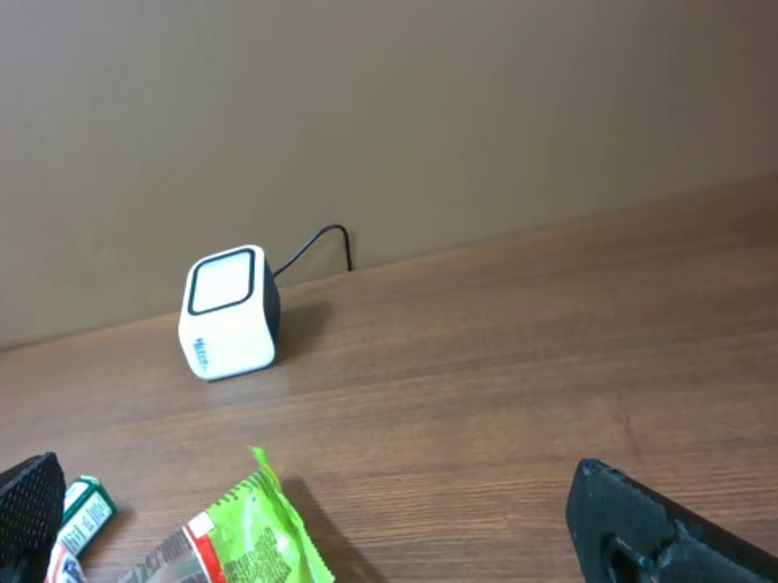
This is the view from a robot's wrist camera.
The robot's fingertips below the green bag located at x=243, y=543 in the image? no
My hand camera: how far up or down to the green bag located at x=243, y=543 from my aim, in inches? 6.8 down
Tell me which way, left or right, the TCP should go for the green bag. left
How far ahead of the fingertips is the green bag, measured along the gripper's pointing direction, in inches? 5.1
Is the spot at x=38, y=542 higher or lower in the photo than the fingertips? lower
